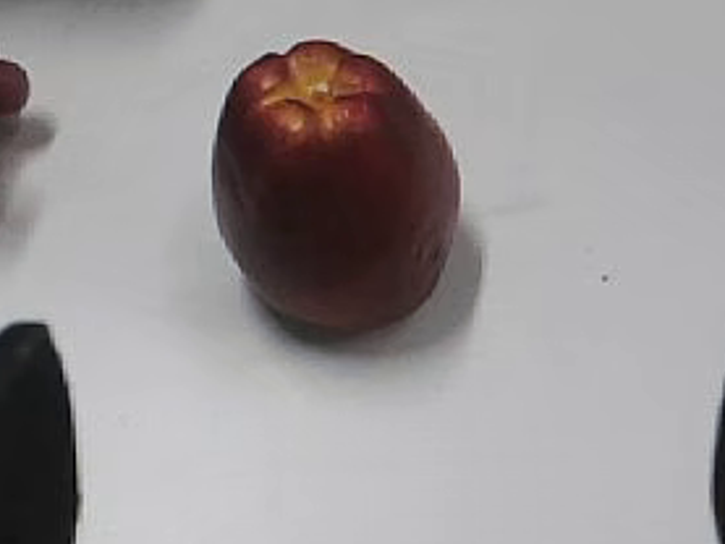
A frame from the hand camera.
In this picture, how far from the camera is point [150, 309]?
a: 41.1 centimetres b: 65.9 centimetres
a
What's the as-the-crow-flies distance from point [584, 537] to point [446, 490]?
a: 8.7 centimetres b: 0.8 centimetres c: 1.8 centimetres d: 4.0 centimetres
d
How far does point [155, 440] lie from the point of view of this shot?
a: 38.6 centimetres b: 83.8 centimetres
a
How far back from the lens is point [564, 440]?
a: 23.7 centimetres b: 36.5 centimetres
b
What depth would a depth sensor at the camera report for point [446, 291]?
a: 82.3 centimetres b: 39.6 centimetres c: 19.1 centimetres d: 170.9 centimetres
b
